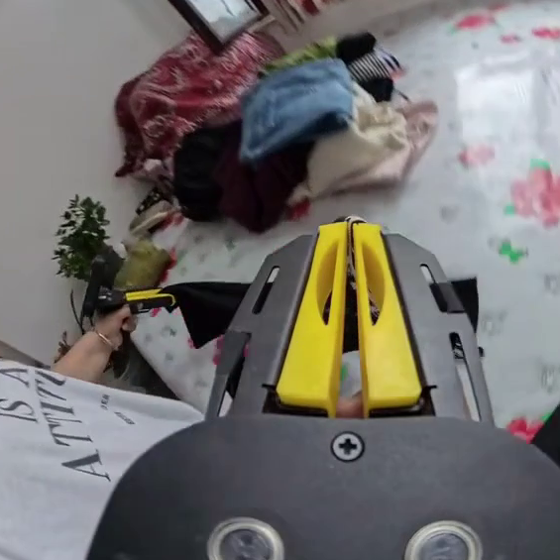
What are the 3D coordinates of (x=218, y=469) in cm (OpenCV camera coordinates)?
(-1.4, 3.9, 5.1)

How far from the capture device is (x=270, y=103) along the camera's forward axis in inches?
29.49

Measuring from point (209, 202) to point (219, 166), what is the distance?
0.563 feet

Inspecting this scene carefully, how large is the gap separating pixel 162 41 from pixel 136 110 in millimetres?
911

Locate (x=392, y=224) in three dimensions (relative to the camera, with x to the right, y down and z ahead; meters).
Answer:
(0.261, -0.126, 0.600)

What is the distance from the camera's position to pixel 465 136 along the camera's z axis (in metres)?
0.566

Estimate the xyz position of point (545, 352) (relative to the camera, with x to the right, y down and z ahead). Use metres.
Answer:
(0.410, 0.141, 0.306)

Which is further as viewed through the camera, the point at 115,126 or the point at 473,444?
the point at 115,126

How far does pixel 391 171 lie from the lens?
625 millimetres

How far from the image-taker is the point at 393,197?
645mm

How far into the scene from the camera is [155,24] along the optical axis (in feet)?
5.473

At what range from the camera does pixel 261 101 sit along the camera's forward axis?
0.767m

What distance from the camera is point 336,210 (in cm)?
76.3

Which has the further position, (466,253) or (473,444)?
(466,253)

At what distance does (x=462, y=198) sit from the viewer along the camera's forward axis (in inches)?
20.24

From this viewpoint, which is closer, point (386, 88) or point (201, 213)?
point (386, 88)

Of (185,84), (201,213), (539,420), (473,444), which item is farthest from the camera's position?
(185,84)

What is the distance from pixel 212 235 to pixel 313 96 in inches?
27.87

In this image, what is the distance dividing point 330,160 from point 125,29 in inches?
93.70

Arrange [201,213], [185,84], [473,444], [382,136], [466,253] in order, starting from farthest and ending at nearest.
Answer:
[185,84], [201,213], [382,136], [466,253], [473,444]

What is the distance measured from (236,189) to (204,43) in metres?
1.599

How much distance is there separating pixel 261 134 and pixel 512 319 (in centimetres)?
79.8

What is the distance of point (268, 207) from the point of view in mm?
899
